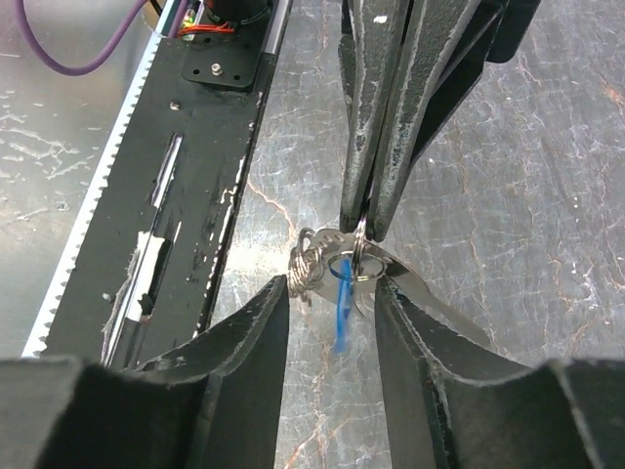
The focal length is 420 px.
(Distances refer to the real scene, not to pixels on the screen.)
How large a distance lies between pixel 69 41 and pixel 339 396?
430 millimetres

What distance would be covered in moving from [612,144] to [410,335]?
0.399 meters

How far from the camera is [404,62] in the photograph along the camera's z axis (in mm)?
100

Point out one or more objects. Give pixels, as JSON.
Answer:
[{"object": "keyring", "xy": [313, 256]}, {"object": "silver key", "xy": [424, 294]}]

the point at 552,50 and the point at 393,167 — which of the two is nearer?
the point at 393,167

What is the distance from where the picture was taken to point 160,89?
1.345 feet

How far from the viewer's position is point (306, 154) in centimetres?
38.4

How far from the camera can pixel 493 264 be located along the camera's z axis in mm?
340

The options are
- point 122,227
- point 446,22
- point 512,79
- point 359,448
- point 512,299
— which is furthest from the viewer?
point 512,79

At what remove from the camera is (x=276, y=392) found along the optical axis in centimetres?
11.9

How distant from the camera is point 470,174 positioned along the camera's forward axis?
1.214ft

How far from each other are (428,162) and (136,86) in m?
0.287

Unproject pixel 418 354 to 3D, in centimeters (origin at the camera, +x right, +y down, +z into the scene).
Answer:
(2.0, 2.3, 7.9)

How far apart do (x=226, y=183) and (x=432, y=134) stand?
0.884ft

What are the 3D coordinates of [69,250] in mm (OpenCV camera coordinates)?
(-200, 13, 359)

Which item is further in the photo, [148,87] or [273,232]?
[148,87]

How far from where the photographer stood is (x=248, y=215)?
0.365m

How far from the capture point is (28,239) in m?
0.363
